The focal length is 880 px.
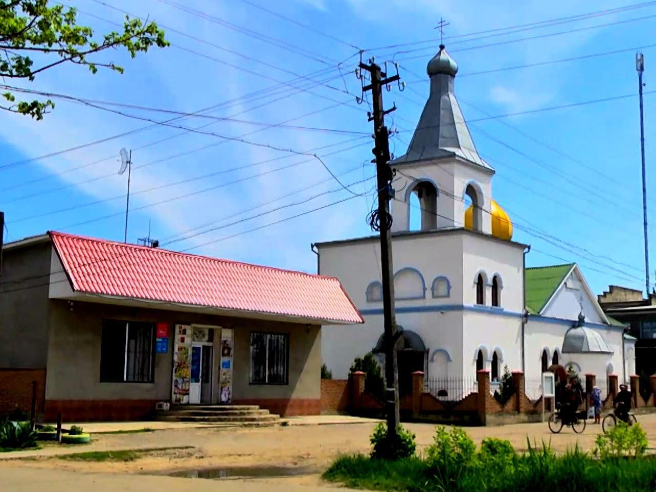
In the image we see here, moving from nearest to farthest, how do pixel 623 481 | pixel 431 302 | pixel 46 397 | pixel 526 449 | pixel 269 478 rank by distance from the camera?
pixel 623 481
pixel 269 478
pixel 526 449
pixel 46 397
pixel 431 302

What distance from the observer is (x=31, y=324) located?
24.7 meters

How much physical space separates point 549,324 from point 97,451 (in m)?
28.9

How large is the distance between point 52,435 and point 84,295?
14.5ft

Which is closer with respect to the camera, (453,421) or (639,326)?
(453,421)

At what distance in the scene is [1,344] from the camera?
25.6m

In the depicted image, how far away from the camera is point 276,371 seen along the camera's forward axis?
3077 cm

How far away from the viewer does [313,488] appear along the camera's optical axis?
12.5m

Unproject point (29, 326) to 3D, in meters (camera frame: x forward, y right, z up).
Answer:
(24.82, -8.18, -2.21)

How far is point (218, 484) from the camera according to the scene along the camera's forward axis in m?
12.8

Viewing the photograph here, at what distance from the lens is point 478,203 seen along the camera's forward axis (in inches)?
1567

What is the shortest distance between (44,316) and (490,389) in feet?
54.4

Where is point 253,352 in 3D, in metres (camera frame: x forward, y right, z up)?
(30.00, -2.49, -3.60)

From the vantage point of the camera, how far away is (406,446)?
15.0 m

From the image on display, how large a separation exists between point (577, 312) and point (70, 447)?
32377mm

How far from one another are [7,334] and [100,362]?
272 cm

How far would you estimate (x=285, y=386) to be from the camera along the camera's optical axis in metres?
30.8

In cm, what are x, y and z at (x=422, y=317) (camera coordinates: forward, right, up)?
(3759, 405, -308)

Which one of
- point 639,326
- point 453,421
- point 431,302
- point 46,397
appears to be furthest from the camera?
point 639,326

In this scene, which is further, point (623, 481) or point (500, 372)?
point (500, 372)

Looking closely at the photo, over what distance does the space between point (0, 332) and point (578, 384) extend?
17.4 metres

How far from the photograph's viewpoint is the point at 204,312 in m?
27.8
